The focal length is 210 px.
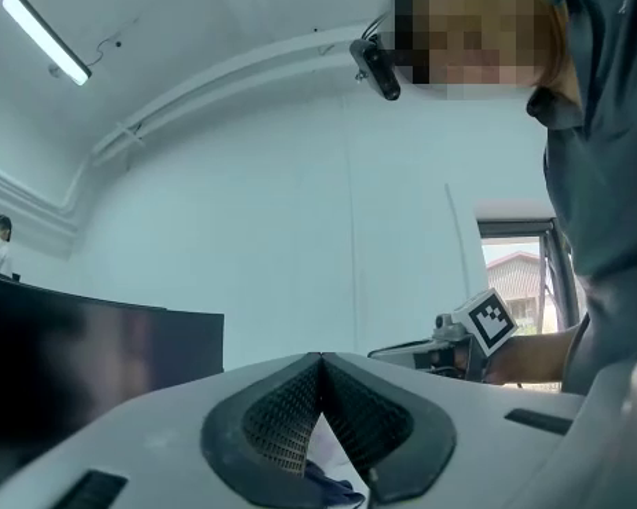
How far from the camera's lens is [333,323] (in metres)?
0.917

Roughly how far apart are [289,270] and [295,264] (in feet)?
0.131

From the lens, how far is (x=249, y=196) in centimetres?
127.0

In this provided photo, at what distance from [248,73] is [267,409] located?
1.924 m

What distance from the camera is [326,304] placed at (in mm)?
952

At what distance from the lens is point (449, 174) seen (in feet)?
3.237

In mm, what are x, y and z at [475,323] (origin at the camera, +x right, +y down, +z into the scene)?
(209, 93, 233)

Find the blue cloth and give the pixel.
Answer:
(333, 491)

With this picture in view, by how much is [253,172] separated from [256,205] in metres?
0.281

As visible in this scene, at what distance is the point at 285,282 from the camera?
3.393 ft

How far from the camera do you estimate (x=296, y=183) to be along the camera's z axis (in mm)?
1205

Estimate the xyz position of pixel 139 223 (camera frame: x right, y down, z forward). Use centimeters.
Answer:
(-163.7, -28.1, 154.1)

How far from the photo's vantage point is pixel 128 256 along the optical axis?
1.458 metres

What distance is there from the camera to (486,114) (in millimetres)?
1036

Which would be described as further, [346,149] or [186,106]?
[186,106]

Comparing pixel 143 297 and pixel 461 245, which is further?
pixel 143 297

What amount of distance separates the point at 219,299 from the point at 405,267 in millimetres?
1000

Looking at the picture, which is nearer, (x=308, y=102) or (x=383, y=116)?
(x=383, y=116)
